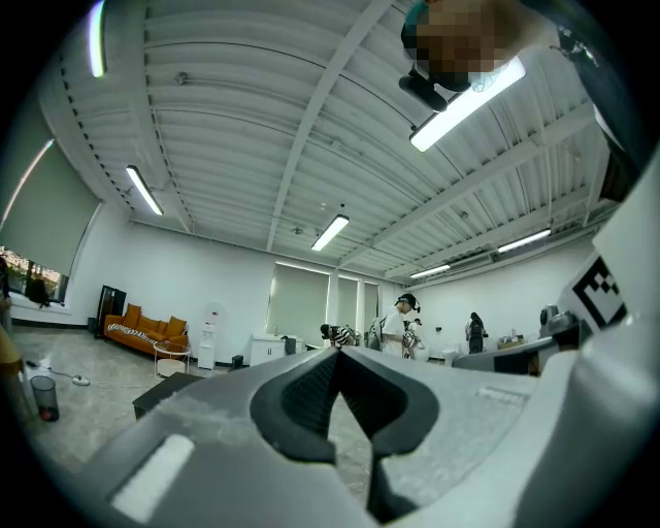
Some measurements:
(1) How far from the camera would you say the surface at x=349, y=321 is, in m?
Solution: approx. 4.080 m
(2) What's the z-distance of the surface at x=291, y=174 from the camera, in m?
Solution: approx. 1.548 m
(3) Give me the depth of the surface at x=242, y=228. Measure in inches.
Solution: approx. 111.5 in
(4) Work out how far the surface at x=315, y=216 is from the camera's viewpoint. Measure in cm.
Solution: approx. 244.3 cm
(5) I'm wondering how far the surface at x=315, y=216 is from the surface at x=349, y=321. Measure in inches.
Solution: approx. 114.5 in
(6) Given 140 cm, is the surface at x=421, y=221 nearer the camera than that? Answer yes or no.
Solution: no
